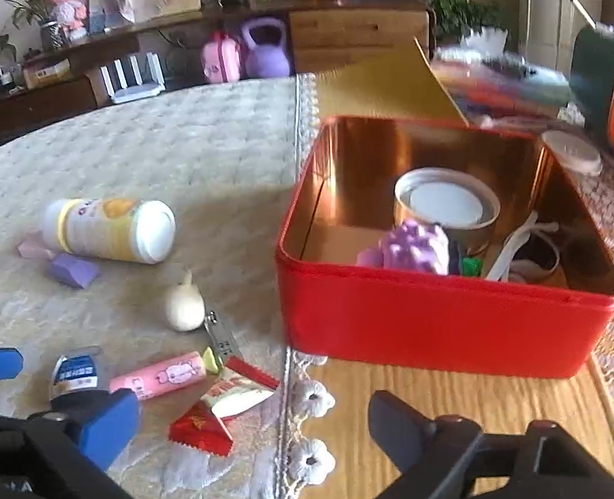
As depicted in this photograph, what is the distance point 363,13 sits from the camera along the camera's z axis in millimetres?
1374

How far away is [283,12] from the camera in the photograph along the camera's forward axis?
1421 mm

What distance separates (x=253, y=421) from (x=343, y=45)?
151.3 centimetres

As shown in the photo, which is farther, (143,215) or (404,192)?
(404,192)

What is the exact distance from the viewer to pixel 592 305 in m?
0.172

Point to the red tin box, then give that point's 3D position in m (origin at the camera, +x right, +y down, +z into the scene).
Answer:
[437, 317], at (0.063, 0.031, 0.196)

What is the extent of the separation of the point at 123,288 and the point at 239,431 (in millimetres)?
145

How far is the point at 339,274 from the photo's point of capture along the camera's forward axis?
19.2 cm

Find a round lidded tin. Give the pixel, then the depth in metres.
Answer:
[443,207], 0.289 metres

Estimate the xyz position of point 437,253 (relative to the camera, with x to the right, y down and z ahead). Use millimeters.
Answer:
(67, 1, 215)

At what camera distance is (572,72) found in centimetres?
46.0

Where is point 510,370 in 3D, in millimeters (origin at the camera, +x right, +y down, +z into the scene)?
(113, 62, 209)

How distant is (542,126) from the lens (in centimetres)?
47.0

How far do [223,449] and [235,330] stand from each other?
0.085 meters

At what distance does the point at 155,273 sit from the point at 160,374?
0.104 metres

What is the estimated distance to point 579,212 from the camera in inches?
9.34

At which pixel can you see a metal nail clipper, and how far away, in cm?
(222, 337), 24.2 cm

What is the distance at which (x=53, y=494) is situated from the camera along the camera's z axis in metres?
0.056

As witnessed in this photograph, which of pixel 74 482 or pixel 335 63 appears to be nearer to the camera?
pixel 74 482
